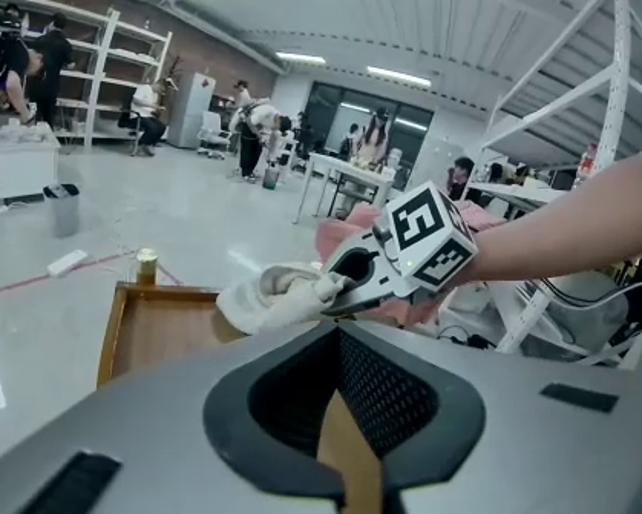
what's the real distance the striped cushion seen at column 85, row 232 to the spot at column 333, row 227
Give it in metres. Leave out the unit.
striped cushion not visible
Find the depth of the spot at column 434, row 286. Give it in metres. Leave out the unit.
0.23
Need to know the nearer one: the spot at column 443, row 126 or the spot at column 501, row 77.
spot at column 501, row 77
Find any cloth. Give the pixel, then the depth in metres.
column 273, row 293, 0.28 m
